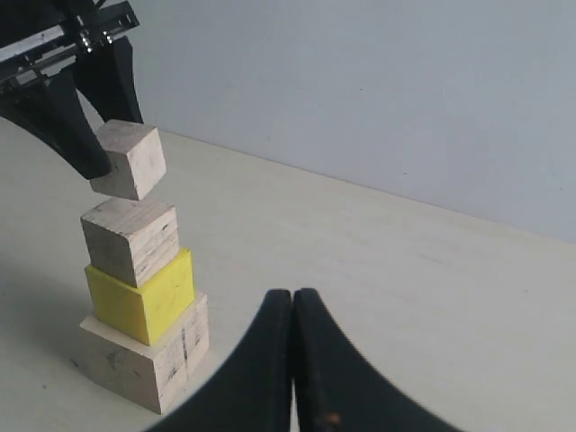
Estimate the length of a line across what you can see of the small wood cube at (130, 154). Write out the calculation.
Physical span ≈ 5.2 cm
Edges: (125, 198), (135, 123)
Span in pixels = √((135 - 125)² + (198 - 123)²) = 76 px
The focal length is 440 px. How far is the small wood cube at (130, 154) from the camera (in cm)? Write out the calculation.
Depth = focal length · physical span / span in pixels = 440 · 5.2 / 76 = 30.1 cm
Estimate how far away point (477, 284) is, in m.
0.57
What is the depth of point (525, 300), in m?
0.56
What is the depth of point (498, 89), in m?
0.60
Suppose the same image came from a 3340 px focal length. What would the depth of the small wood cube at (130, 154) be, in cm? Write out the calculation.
Depth = focal length · physical span / span in pixels = 3340 · 5.2 / 76 = 228.5 cm
